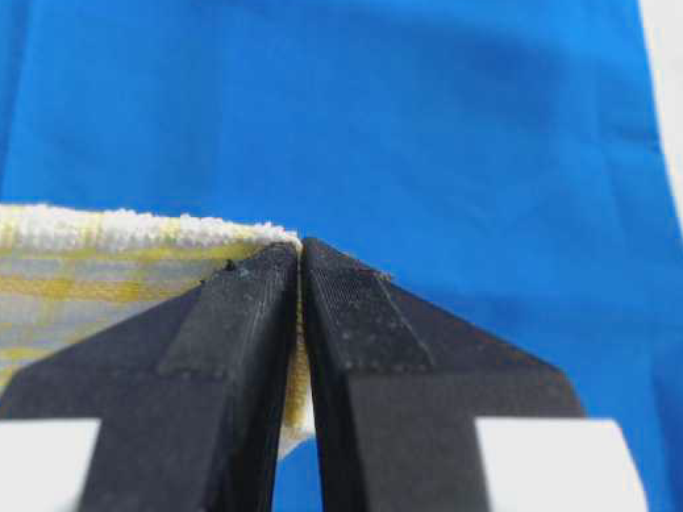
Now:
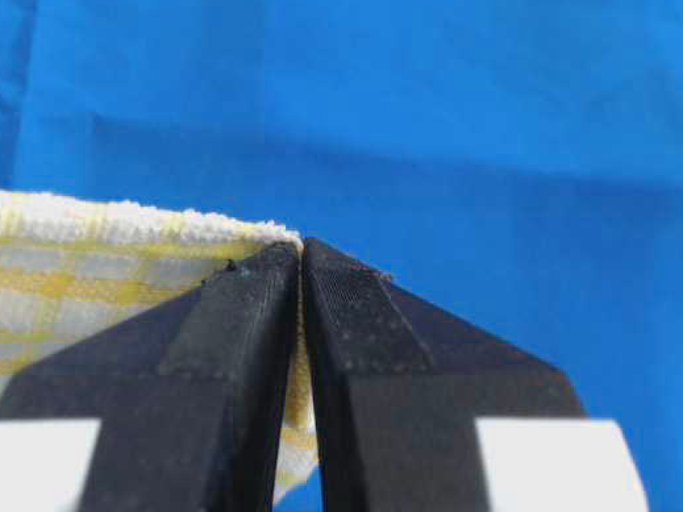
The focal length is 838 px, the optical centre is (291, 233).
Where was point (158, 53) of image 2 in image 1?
[110, 182]
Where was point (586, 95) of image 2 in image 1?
[501, 209]
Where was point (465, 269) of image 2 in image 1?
hidden
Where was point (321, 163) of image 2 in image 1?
hidden
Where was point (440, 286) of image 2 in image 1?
hidden
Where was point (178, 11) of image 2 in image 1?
[129, 141]
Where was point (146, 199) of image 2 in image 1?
hidden
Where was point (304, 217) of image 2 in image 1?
hidden
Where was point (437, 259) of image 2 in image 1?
hidden
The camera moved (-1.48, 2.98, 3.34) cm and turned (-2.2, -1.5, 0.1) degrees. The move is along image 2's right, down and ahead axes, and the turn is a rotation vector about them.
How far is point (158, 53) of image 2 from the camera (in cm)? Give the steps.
Same point in image 1: (110, 182)
Lens distortion: small
Corrected for the turn = (110, 182) rotated by (2.2, 1.5, -0.1) degrees = (132, 150)
Shift in y = 150 - 53 = 97 px
Pixels from centre = 150 - 233 = -83 px
Depth = (focal length · move down - pixels from centre · move ahead) / shift = (838 · 2.98 - (-83) · 3.34) / 97 = (2497.24 - (-277.22)) / 97 = 2774.46 / 97 = 28.6 cm
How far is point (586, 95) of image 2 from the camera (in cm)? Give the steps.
Same point in image 1: (501, 209)
Lens distortion: small
Corrected for the turn = (501, 209) rotated by (2.2, 1.5, -0.1) degrees = (525, 176)
Shift in y = 176 - 95 = 81 px
Pixels from centre = 176 - 233 = -57 px
Depth = (focal length · move down - pixels from centre · move ahead) / shift = (838 · 2.98 - (-57) · 3.34) / 81 = (2497.24 - (-190.38)) / 81 = 2687.62 / 81 = 33.2 cm
